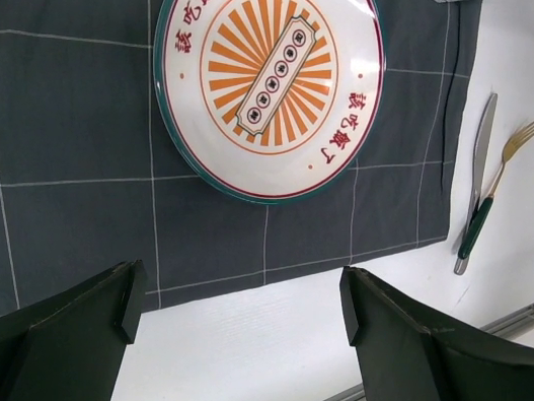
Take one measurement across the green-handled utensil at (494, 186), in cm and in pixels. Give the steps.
True size: about 18.4 cm
Edges: (459, 248), (532, 122)
Apparent size = sqrt((532 - 459)^2 + (248 - 122)^2) = 146 px
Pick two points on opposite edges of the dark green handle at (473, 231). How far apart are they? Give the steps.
True size: about 8.4 cm
Edges: (461, 259), (489, 197)
Apparent size = sqrt((489 - 461)^2 + (259 - 197)^2) = 68 px
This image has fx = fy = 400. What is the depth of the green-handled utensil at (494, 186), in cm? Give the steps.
Depth = focal length * true size / apparent size = 400 * 18.4 / 146 = 50.4 cm
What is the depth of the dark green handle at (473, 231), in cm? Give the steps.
Depth = focal length * true size / apparent size = 400 * 8.4 / 68 = 49.4 cm
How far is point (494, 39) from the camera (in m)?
0.422
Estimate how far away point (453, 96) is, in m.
0.402
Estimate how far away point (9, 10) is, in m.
0.224
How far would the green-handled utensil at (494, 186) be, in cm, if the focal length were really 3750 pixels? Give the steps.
Depth = focal length * true size / apparent size = 3750 * 18.4 / 146 = 472.6 cm
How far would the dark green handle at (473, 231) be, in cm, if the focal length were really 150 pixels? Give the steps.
Depth = focal length * true size / apparent size = 150 * 8.4 / 68 = 18.5 cm
